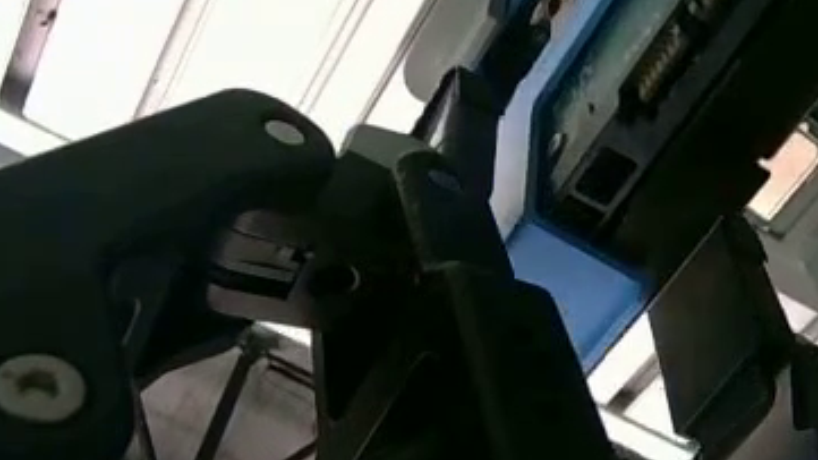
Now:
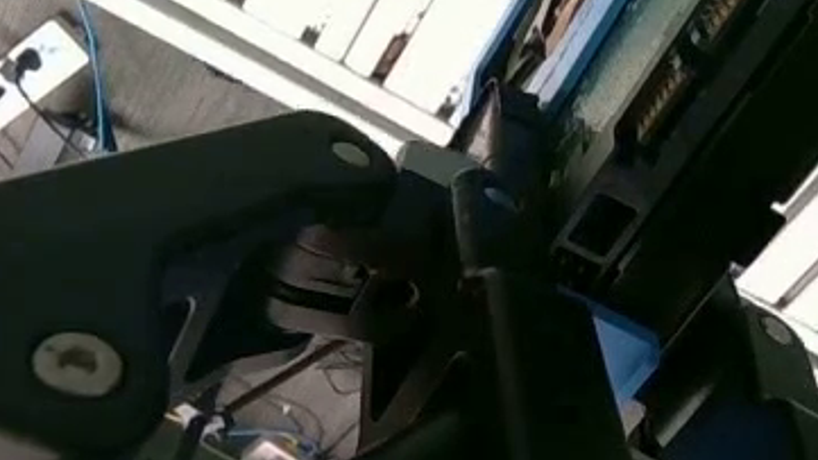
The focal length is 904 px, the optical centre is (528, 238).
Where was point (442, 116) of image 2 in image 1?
hidden
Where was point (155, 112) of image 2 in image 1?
hidden
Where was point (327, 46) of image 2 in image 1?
hidden
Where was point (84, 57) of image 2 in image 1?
hidden
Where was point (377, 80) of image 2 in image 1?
hidden
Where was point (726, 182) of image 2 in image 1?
moved
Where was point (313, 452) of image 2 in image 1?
out of view
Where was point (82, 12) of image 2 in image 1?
hidden
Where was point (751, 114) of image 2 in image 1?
moved
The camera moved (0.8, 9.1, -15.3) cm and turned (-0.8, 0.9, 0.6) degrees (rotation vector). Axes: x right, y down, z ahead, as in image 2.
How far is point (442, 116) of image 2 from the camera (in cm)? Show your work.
In image 1: hidden, so can't triangulate
Depth by eye ≈ 48.9 cm
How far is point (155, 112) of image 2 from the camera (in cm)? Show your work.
In image 1: hidden, so can't triangulate
Depth by eye ≈ 138.5 cm
